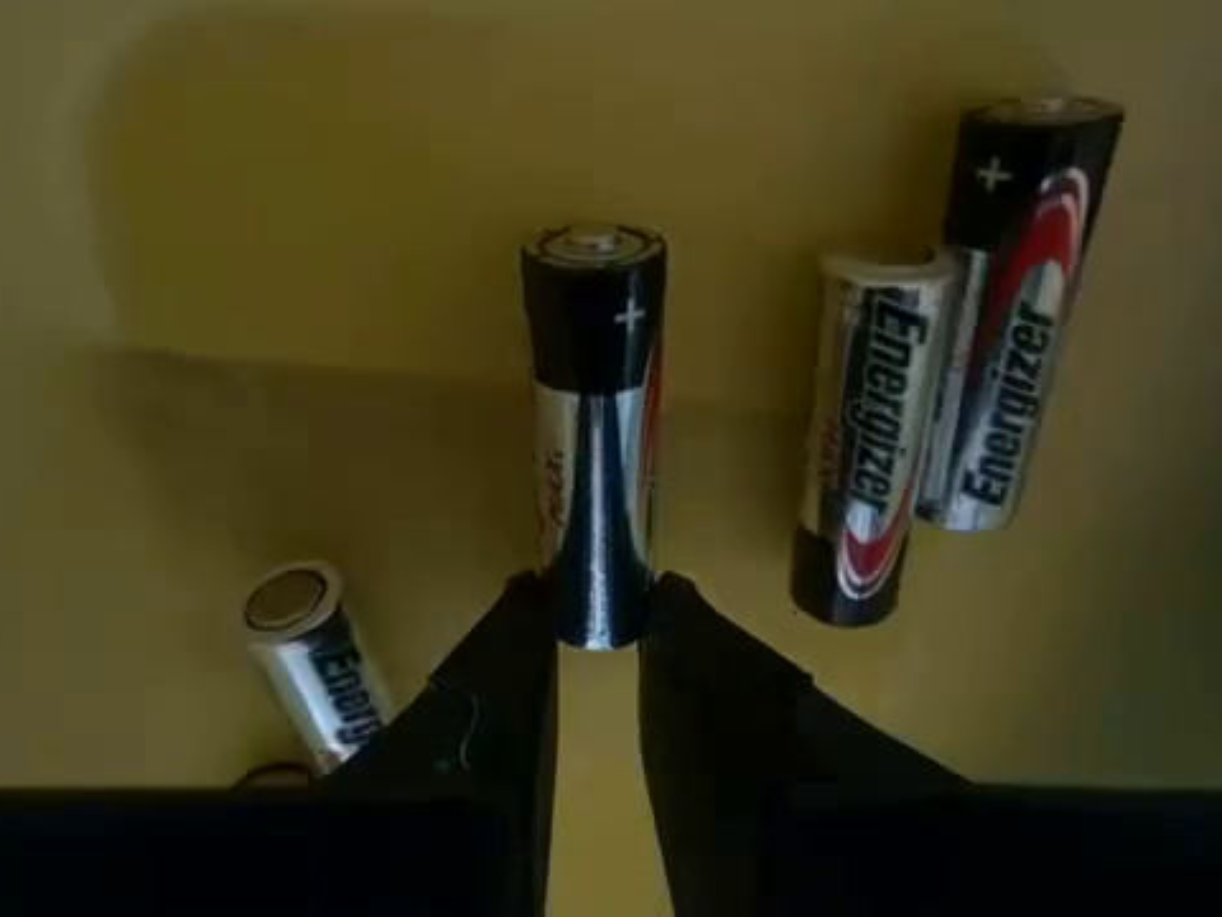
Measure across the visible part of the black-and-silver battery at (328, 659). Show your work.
True size ~ 1.1 cm
Opposite edges: (271, 682), (361, 646)
Apparent size = sqrt((361 - 271)**2 + (682 - 646)**2) = 97 px
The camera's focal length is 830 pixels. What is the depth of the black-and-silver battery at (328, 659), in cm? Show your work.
Distance = focal length * true size / apparent size = 830 * 1.1 / 97 = 9.4 cm
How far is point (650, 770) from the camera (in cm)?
9.4
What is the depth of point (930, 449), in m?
0.097
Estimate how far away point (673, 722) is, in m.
0.085
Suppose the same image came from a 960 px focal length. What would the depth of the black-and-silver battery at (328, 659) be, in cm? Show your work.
Distance = focal length * true size / apparent size = 960 * 1.1 / 97 = 10.9 cm
